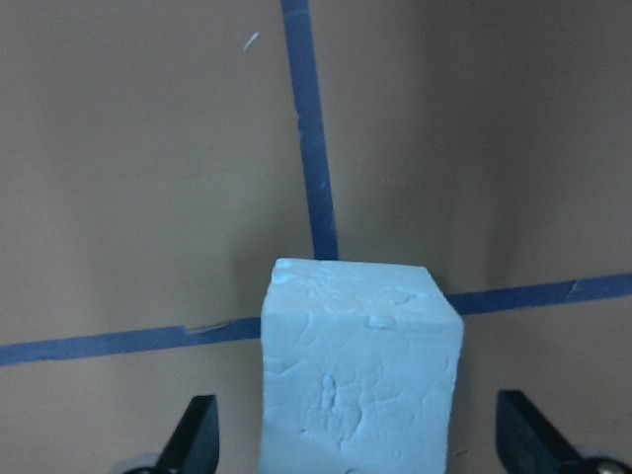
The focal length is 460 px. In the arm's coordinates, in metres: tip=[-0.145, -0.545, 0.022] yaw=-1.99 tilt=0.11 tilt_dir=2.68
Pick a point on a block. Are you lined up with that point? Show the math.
Block: at (360, 338)
Spot straight below the gripper: (354, 403)
Offset right in the picture ≈ 0.000 m
Offset up in the picture ≈ 0.034 m
Picture right, in the arm's axes = (cos(yaw), sin(yaw)) = (cos(-1.99), sin(-1.99)) = (-0.407, -0.913)
Picture up, in the arm's axes = (-sin(yaw), cos(yaw)) = (0.913, -0.407)
Move = offset right × picture right + offset up × picture up = 0.000 × (-0.407, -0.913) + 0.034 × (0.913, -0.407) = (0.031, -0.014) m
New position = tip + move = (-0.145, -0.545) + (0.031, -0.014) = (-0.114, -0.559) m
Length of the move = √(0.031² + (-0.014)²) = 0.034 m
Lined up (within 0.02 m)? 0.034 ≥ 0.02, so no
